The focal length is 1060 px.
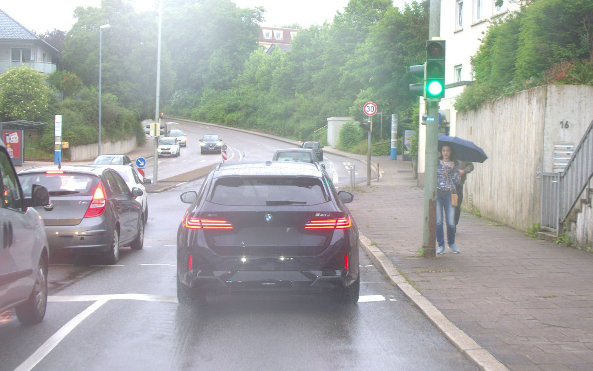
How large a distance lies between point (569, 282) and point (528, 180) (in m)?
8.31

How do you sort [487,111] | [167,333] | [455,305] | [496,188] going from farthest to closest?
[487,111], [496,188], [455,305], [167,333]

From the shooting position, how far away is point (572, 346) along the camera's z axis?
8656 millimetres

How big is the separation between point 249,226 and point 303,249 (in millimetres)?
535

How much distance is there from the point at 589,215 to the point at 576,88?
124 inches

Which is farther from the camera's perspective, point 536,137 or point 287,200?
point 536,137

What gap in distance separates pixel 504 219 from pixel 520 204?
1.65m

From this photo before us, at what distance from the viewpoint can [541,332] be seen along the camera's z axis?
30.2 ft

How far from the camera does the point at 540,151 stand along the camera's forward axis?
64.9ft

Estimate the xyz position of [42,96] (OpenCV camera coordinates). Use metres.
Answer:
(-18.71, -6.27, 78.66)

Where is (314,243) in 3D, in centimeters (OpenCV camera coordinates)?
(19, 57, 977)

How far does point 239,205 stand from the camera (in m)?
9.81

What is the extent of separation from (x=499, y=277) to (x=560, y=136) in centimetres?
626

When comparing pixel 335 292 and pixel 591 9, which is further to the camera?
pixel 591 9

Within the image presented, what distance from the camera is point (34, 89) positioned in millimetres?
78502

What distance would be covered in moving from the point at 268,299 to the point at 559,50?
1181cm

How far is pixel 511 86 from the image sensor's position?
24.2m

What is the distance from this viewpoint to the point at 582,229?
1693 centimetres

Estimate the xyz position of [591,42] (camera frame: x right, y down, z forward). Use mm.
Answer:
(5508, -2567, 19615)

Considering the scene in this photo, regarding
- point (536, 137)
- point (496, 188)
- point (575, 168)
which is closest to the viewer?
point (575, 168)

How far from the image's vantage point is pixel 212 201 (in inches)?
385

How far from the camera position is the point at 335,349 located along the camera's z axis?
9.57 meters

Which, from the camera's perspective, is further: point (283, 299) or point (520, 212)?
point (520, 212)
